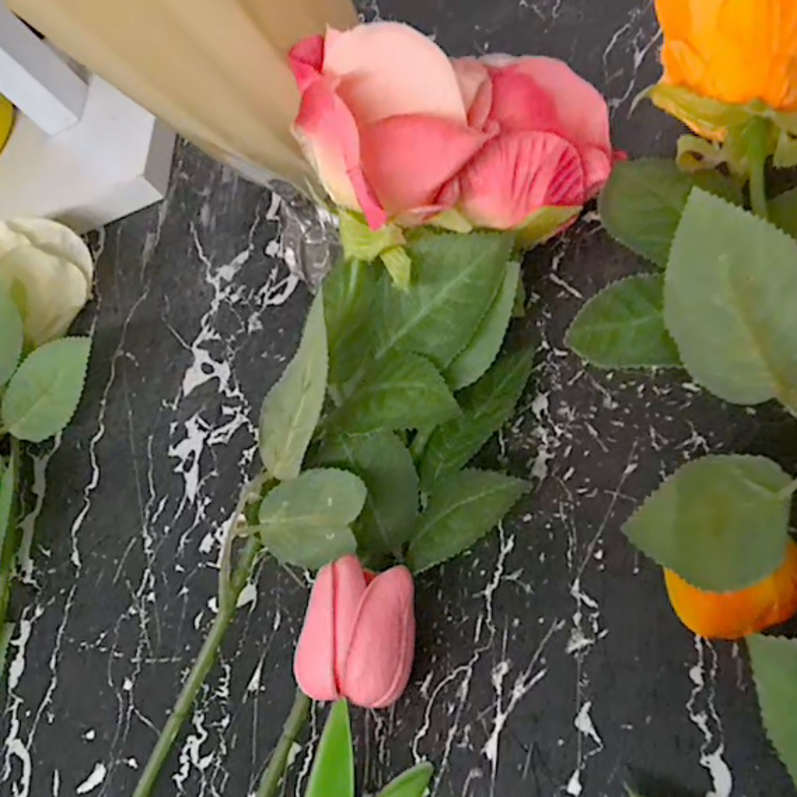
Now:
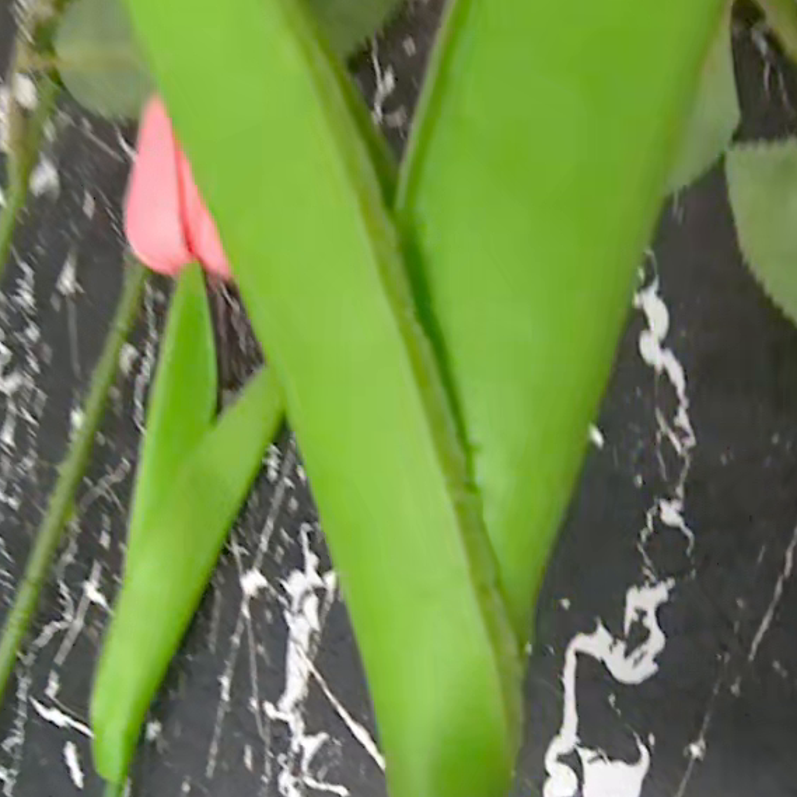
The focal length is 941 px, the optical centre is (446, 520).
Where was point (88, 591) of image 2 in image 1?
out of view
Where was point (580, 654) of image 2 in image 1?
out of view
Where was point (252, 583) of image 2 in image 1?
out of view
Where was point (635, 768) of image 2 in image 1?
out of view
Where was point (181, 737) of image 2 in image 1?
out of view
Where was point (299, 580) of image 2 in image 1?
out of view
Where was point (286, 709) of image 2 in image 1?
out of view
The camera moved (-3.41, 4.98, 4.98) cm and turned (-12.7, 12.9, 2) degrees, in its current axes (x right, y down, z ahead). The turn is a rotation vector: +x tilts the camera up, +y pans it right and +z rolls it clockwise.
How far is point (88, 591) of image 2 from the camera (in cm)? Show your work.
Same point in image 1: out of view, so can't triangulate
Depth ≈ 26.1 cm
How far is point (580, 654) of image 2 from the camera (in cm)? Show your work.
Same point in image 1: out of view, so can't triangulate
Depth ≈ 21.8 cm
